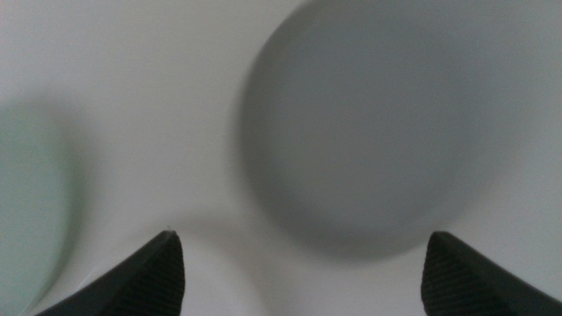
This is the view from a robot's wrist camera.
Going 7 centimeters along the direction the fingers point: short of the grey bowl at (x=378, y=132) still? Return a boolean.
true

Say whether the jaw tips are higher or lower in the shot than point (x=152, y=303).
higher

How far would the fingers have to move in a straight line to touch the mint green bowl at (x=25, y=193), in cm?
roughly 32.7 centimeters

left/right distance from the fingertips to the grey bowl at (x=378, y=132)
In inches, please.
right: 2.3 inches

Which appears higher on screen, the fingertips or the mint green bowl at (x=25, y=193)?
the mint green bowl at (x=25, y=193)

